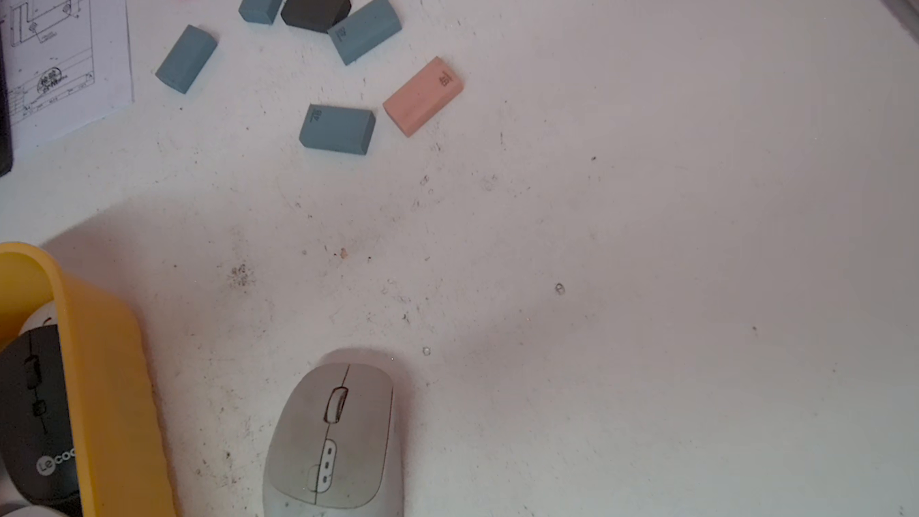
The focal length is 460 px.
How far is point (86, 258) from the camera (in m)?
0.32
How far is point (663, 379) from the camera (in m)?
0.23
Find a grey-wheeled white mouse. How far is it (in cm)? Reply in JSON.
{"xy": [330, 492], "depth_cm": 20.8}
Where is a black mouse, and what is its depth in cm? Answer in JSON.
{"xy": [26, 378], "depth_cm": 24.4}
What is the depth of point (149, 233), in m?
0.32
